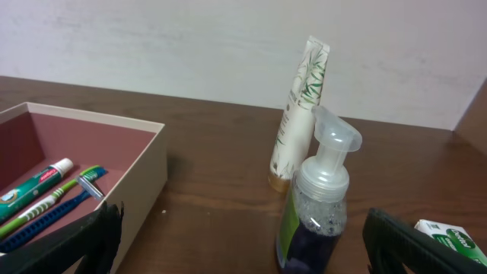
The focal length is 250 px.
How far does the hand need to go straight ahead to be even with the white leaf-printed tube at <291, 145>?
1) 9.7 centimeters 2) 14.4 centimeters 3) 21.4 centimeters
3
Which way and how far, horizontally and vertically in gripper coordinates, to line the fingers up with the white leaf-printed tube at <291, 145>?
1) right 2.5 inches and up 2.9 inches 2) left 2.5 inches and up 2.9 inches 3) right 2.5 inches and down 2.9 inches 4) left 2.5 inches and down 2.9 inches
3
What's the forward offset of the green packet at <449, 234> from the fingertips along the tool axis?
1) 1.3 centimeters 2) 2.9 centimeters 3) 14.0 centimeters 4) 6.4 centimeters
3
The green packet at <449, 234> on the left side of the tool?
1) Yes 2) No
2
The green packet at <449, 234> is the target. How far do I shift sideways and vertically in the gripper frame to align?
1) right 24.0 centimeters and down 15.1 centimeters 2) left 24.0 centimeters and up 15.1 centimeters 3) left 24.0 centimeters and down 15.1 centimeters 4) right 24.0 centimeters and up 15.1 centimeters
1
